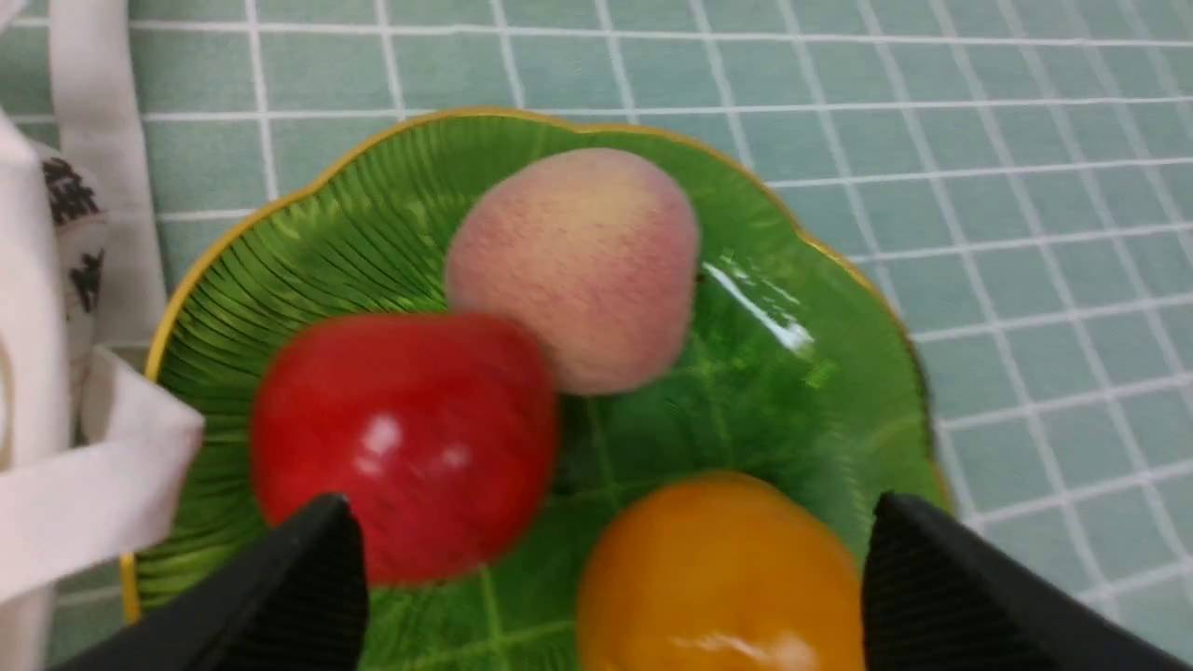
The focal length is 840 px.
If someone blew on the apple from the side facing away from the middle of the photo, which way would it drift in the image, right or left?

right

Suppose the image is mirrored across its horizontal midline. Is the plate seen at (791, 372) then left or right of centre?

right

